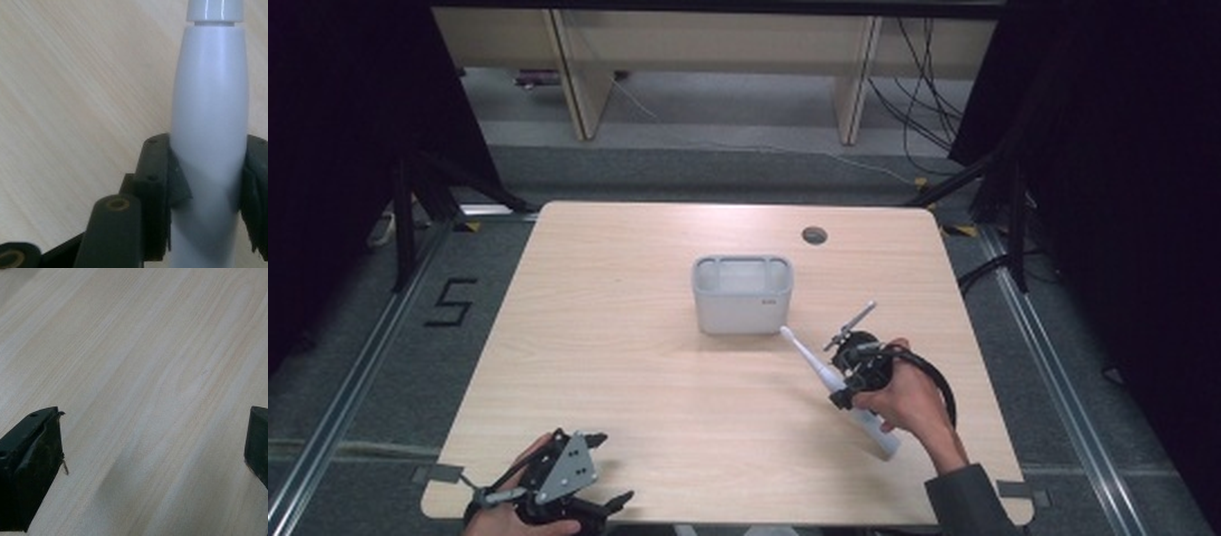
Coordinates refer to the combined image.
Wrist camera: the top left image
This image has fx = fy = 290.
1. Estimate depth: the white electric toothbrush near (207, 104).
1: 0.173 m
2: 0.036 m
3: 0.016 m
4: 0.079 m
4
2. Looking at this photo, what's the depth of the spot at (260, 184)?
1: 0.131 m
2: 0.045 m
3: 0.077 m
3
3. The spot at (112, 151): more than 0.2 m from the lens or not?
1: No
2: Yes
1
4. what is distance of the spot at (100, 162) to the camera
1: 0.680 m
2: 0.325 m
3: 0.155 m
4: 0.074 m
3
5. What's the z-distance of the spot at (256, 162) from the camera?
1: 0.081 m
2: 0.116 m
1
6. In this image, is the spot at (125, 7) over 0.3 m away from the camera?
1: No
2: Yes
1
